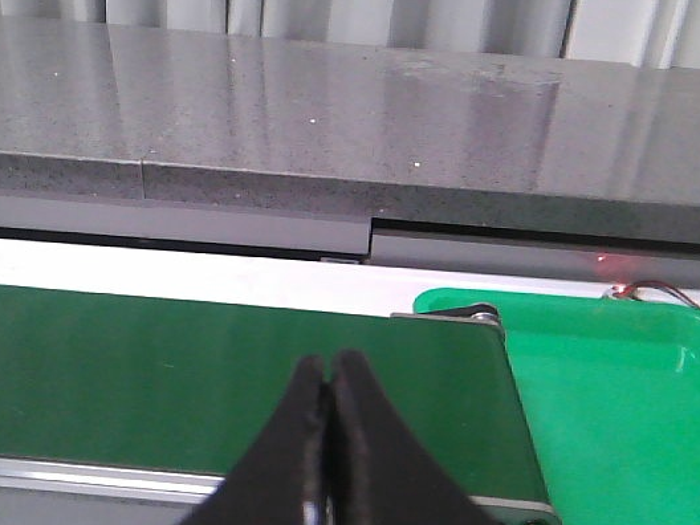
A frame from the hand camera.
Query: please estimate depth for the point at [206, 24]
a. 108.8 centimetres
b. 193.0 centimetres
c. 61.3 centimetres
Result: a.
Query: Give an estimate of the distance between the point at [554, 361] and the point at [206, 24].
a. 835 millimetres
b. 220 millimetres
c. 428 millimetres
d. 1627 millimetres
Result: a.
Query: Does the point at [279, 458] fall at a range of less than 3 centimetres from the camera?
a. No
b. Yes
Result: a.
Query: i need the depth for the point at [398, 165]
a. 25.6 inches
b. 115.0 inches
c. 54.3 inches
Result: a.
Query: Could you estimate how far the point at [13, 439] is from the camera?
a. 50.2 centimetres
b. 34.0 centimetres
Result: b.
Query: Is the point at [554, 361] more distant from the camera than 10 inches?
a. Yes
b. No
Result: a.
